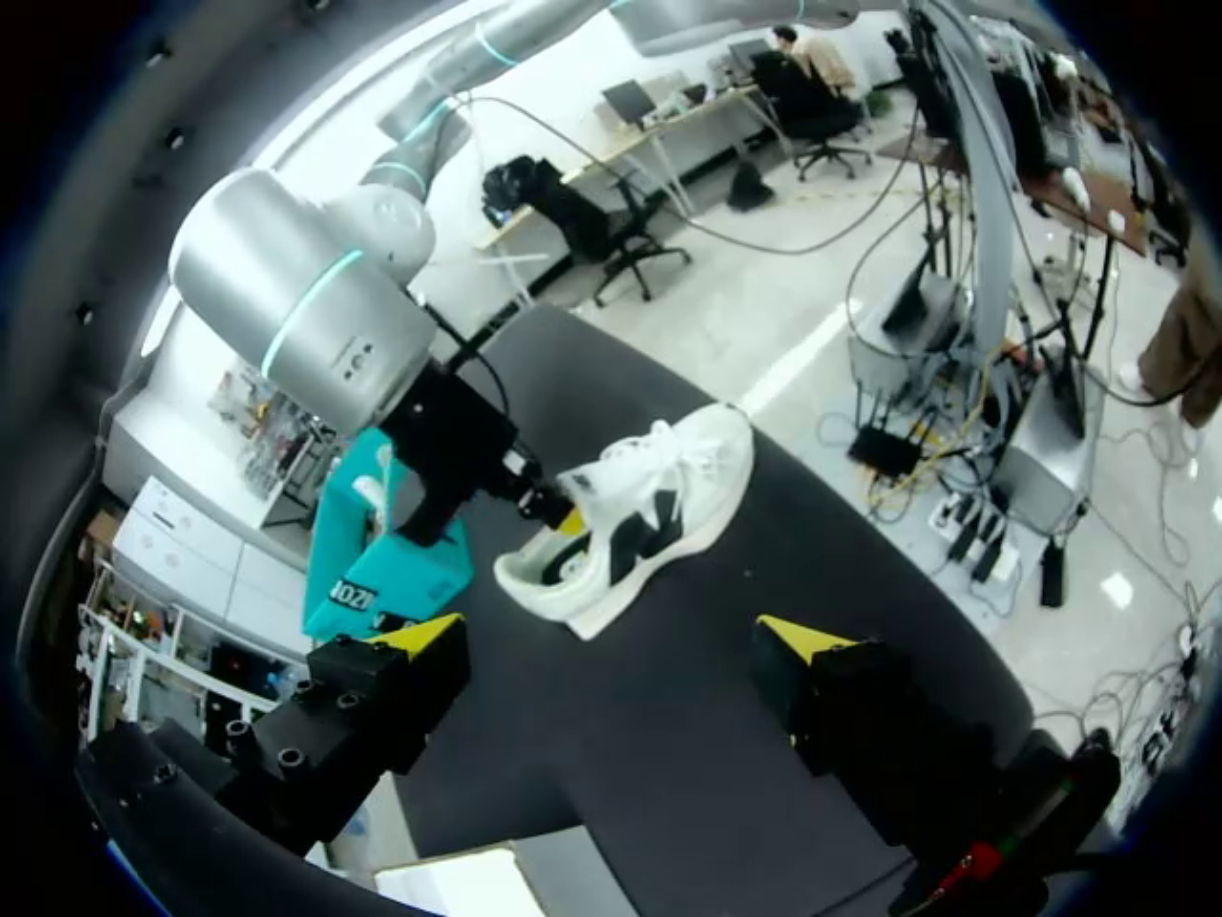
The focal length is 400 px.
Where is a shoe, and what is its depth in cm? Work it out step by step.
Position in the image: (663, 491)
Endpoints: (516, 603), (749, 422)
Apparent span = √((749 - 516)² + (603 - 422)²) = 295 px
True span ≈ 28.4 cm
Depth = focal length · true span / apparent span = 400 · 28.4 / 295 = 38.5 cm
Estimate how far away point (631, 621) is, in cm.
38.7
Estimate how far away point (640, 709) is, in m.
0.329
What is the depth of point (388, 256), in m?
0.221
